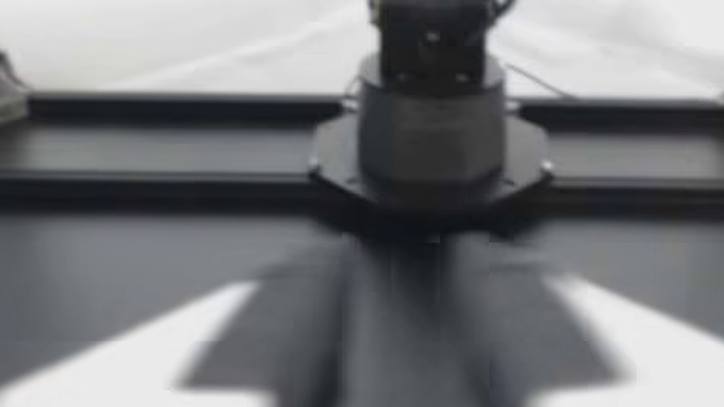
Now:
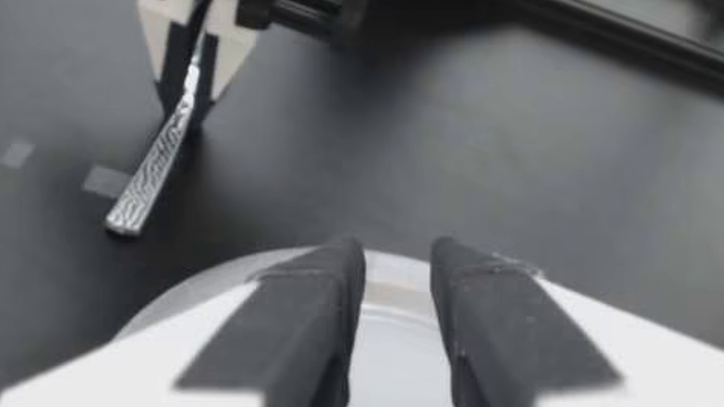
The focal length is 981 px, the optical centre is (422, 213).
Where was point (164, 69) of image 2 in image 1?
hidden
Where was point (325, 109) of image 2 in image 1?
[393, 362]
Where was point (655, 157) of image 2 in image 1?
[718, 302]
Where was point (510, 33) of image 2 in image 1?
[545, 230]
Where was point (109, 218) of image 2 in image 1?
out of view
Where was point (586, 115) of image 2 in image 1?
[639, 284]
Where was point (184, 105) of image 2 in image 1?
hidden
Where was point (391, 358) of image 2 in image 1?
out of view
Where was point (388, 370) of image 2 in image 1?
out of view
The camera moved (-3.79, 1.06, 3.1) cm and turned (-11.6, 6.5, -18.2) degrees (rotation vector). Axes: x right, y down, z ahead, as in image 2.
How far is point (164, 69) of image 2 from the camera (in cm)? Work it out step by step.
Match in image 1: hidden, so can't triangulate
Depth by eye ≈ 46.2 cm
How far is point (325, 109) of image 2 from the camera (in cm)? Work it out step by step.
Match in image 1: (393, 362)
Lens distortion: small
Corrected for the turn = (393, 362) rotated by (11.6, -6.5, 18.2) degrees = (269, 132)
Parallax in x = 269 - 325 = -56 px
Pixels from centre = 269 - 422 = -153 px
Depth = (focal length · move right - pixels from centre · move ahead) / parallax = (981 · (-3.79) - (-153) · 3.1) / (-56) = (-3717.99 - (-474.3)) / (-56) = -3243.69 / (-56) = 57.9 cm
